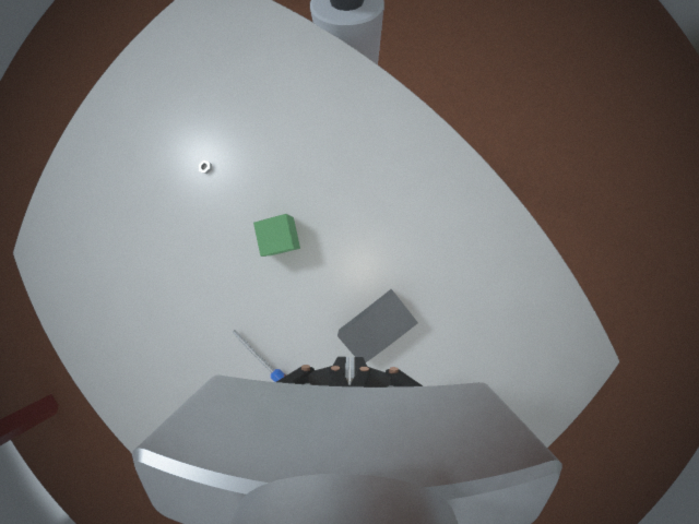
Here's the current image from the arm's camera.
**Along the gripper's forward direction, how far do the fingertips have left to the block at 276,235 in mm? Use a full sentence.**
In the pointing direction, the distance still to close between the jaws and the block at 276,235 is 87 mm.

**Which gripper-frame move puts the fingers right at the screwdriver in mm? Use a full sentence.**
The end effector reaches the screwdriver with its fingertips after moving 78 mm left, 57 mm down and 106 mm forward.

**What is the forward (approach-axis) distance from the jaw tips to the block at 377,326 in mm? Use a full sentence.**
The forward offset of the block at 377,326 from the gripper's fingertips along the gripper's pointing direction is 94 mm.

**How far should the fingers shift up or down, in the wrist frame, to be in line with the block at 276,235 in mm? Use a full sentence.**
In the gripper's frame, the block at 276,235 sits relative to its pointing line, up or down, at 81 mm up.

**To aim at the nut, must I shift up or down in what my camera sees? Use a full sentence.**
In the wrist camera frame, the gripper points at the nut by going up.

**Quick one: fingertip distance to pixel 85,278 in mm? Use a full sentence.**
From the fingertips, the distance to pixel 85,278 comes to 400 mm.

**Which vertical adjustment, up or down in the camera picture, aims the jaws straight at pixel 368,166? Use a full sentence.**
In the gripper's camera frame, the direction toward pixel 368,166 is up.

**how much to nudge the hand left or right for the block at 377,326
I need it in mm. Use a full sentence.**
The left-right offset of the block at 377,326 with respect to the end effector is 24 mm right.

